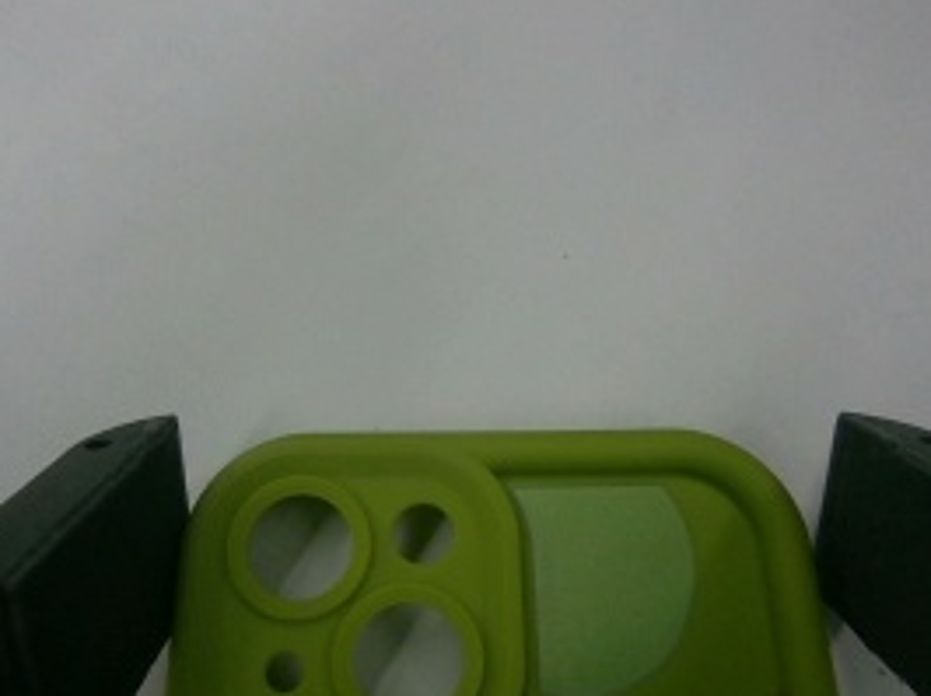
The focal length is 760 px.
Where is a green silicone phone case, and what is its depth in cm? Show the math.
Pixel: (502, 631)
Opposite edges: (176, 624), (820, 624)
Apparent span = 820 − 176 = 644 px
True span ≈ 6.8 cm
Distance from the camera = focal length × true span ÷ apparent span = 760 × 6.8 ÷ 644 = 8.0 cm
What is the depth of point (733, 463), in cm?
8.4
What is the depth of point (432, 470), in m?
0.083
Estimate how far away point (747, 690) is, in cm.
7.8
